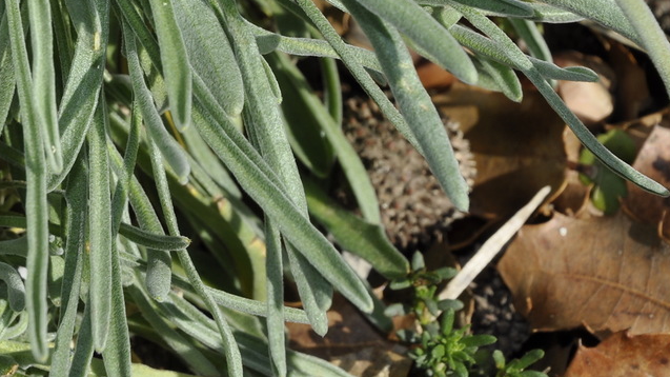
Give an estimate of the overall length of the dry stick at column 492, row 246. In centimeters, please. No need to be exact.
4 centimeters.
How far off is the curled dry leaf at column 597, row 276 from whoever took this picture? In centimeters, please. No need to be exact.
34 centimeters.
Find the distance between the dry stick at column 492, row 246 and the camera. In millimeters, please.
340 millimeters.
